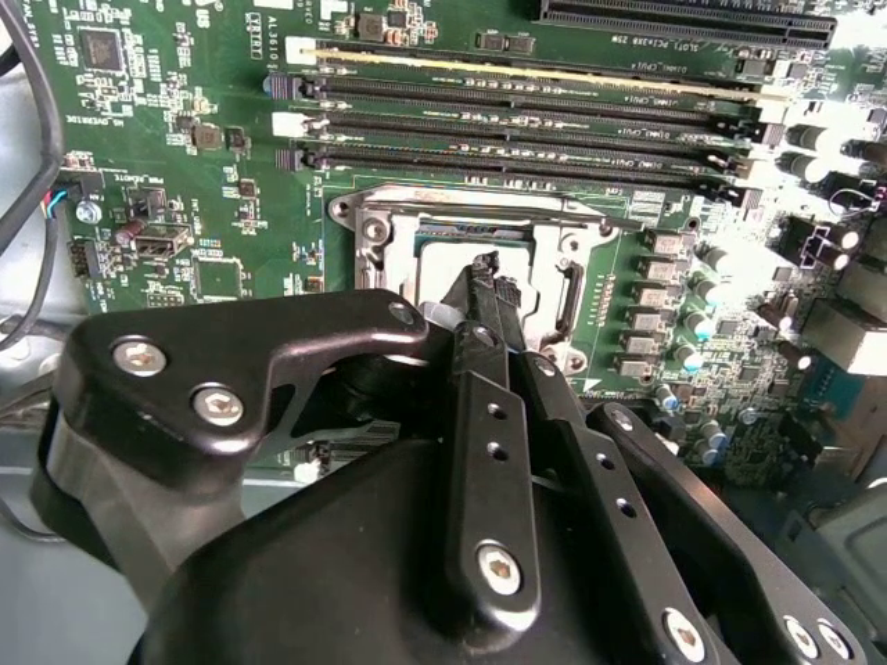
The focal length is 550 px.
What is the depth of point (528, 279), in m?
0.20
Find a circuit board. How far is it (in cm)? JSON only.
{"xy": [223, 118], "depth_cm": 17.7}
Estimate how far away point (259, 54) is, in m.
0.17
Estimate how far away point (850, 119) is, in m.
0.18
